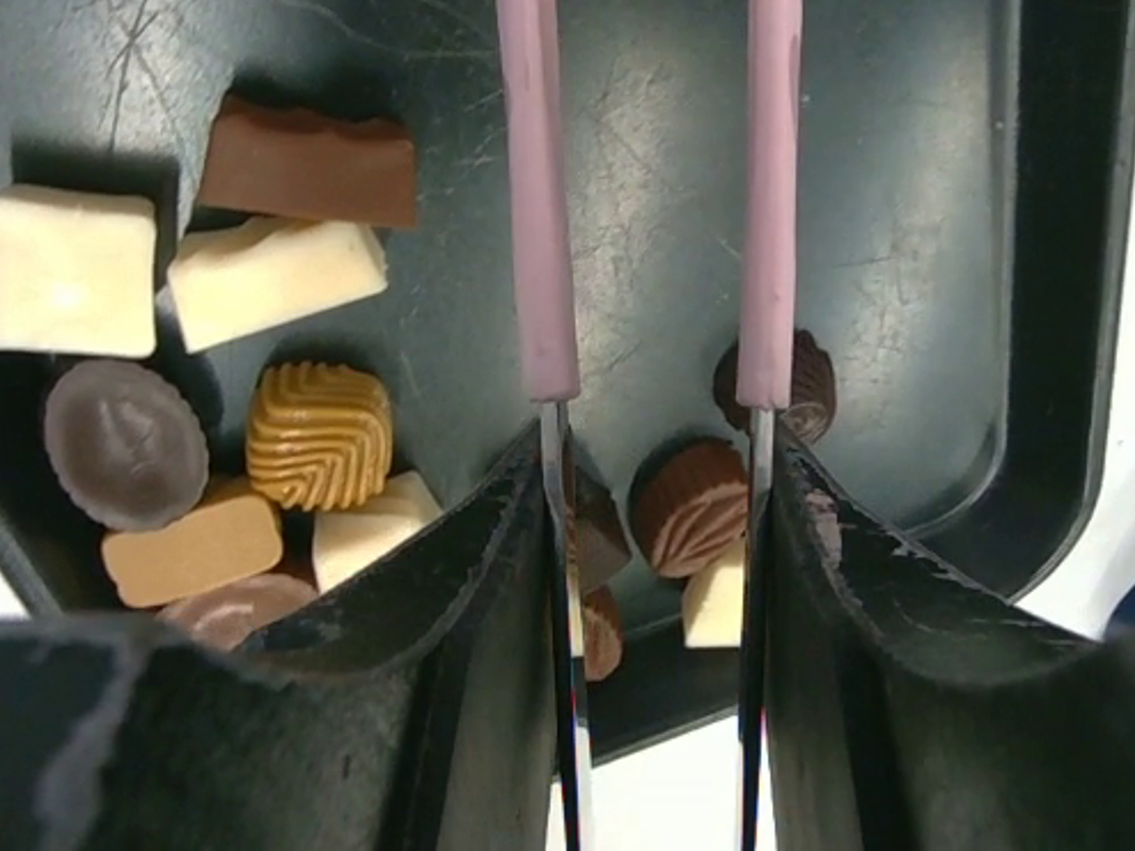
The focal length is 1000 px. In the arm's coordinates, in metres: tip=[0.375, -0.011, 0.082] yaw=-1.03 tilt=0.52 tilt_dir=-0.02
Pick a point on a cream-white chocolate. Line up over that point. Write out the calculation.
Cream-white chocolate: pixel (60, 244)
Spot straight below the gripper: (563, 251)
Error right in the picture ≈ -0.087 m
Error up in the picture ≈ 0.020 m
Picture right, in the arm's axes = (cos(yaw), sin(yaw)) = (cos(-1.03), sin(-1.03)) = (0.515, -0.857)
Picture up, in the arm's axes = (-sin(yaw), cos(yaw)) = (0.857, 0.515)
Move = error right × picture right + error up × picture up = -0.087 × (0.515, -0.857) + 0.020 × (0.857, 0.515) = (-0.028, 0.085) m
Goal = tip + move = (0.375, -0.011) + (-0.028, 0.085) = (0.347, 0.074) m
Distance to move = √((-0.028)² + 0.085²) = 0.089 m
Lined up already (within 0.02 m)? 0.089 ≥ 0.02, so no
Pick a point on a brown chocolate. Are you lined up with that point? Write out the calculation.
Brown chocolate: pixel (303, 164)
Spot straight below the gripper: (563, 251)
Error right in the picture ≈ -0.047 m
Error up in the picture ≈ 0.031 m
Picture right, in the arm's axes = (cos(yaw), sin(yaw)) = (cos(-1.03), sin(-1.03)) = (0.515, -0.857)
Picture up, in the arm's axes = (-sin(yaw), cos(yaw)) = (0.857, 0.515)
Move = error right × picture right + error up × picture up = -0.047 × (0.515, -0.857) + 0.031 × (0.857, 0.515) = (0.002, 0.056) m
Goal = tip + move = (0.375, -0.011) + (0.002, 0.056) = (0.377, 0.045) m
Distance to move = √(0.002² + 0.056²) = 0.056 m
Lined up (within 0.02 m)? 0.056 ≥ 0.02, so no
